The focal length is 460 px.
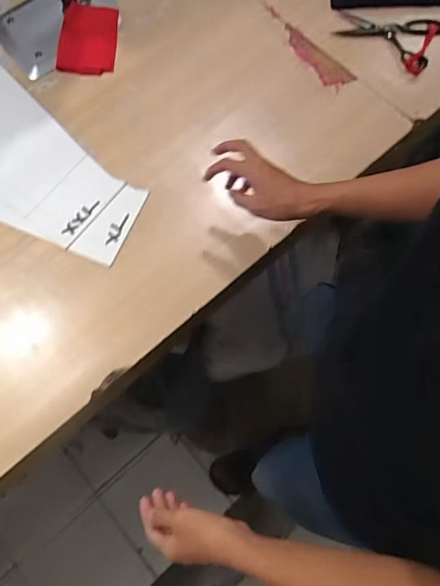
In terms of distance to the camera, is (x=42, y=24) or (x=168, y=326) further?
(x=42, y=24)

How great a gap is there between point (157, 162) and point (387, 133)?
1.404ft

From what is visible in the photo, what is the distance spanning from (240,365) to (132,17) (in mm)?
924

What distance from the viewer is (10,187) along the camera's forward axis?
0.809 metres

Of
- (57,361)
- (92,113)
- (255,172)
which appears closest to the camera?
(255,172)

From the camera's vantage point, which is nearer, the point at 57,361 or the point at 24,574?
the point at 57,361

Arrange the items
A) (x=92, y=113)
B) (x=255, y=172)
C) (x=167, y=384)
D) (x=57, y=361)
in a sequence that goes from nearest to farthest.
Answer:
(x=255, y=172) → (x=57, y=361) → (x=92, y=113) → (x=167, y=384)

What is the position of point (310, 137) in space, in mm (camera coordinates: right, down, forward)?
(167, -291, 856)

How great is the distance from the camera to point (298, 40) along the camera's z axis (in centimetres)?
91.3

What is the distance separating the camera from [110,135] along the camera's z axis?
841mm

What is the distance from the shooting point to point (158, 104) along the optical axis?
0.870 metres

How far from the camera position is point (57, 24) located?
0.895m

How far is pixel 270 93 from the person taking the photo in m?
0.890

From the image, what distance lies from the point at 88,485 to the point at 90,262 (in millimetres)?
851

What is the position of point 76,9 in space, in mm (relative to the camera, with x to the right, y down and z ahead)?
(-290, -574, 884)

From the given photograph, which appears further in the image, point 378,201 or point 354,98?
point 354,98

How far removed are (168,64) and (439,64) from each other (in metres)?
0.529

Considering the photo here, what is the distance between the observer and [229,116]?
2.862 ft

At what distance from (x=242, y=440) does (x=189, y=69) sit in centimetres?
98.2

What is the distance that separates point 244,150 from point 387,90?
1.326ft

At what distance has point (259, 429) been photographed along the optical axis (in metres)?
1.352

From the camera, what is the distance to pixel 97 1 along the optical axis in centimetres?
90.4

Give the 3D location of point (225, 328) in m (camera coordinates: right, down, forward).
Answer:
(0.015, 0.099, 1.292)
